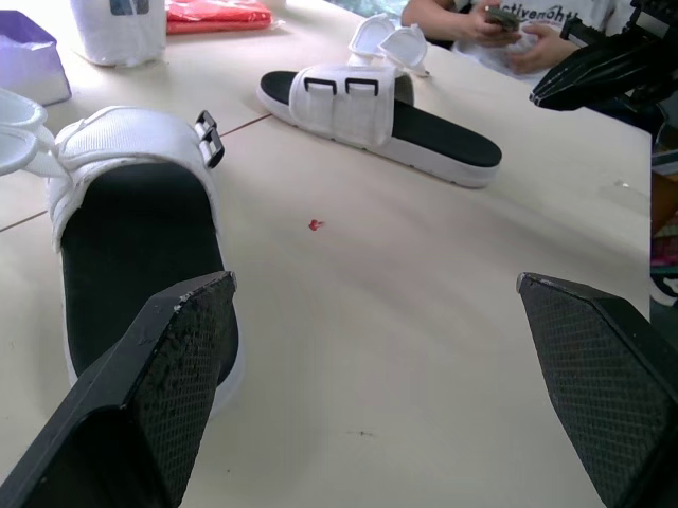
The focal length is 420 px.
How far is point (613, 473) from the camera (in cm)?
6.6
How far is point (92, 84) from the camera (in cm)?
39.5
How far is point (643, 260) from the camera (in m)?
0.383
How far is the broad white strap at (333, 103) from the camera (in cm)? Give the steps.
Physical span ~ 9.6 cm
Edges: (290, 101), (393, 107)
Apparent span = sqrt((393 - 290)**2 + (107 - 101)**2) = 103 px
Distance = focal length * physical span / apparent span = 420 * 9.6 / 103 = 39.1 cm
